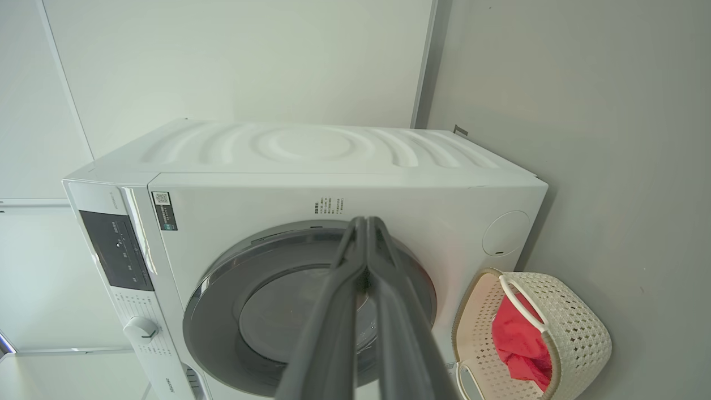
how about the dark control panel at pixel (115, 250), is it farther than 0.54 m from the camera Nope
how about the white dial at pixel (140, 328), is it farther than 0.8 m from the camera Nope
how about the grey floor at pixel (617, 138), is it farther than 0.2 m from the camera Yep
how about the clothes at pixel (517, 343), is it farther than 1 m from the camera Nope
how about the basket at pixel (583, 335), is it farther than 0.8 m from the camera Nope
